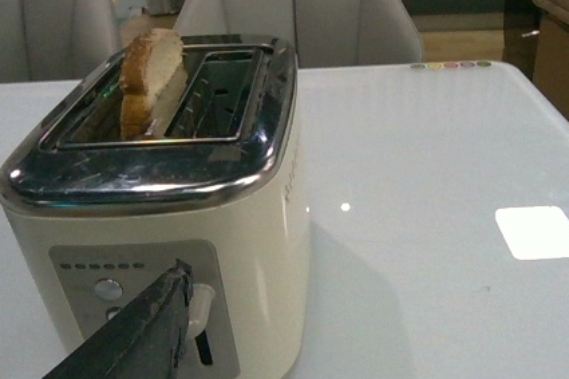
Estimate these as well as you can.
Where is the toaster near [157, 210] left-right relative to the gripper fingers, and how far in centimetres? 9.7 cm left
What side-to-side motion aligns the claw with the bread near [149, 78] in centimetres? 12.9 cm left
Depth of the bread near [149, 78] from the viewer in centimetres? 32.8 cm
How far forward until the jaws are level with the toaster near [157, 210] in centimetres? 12.7 cm
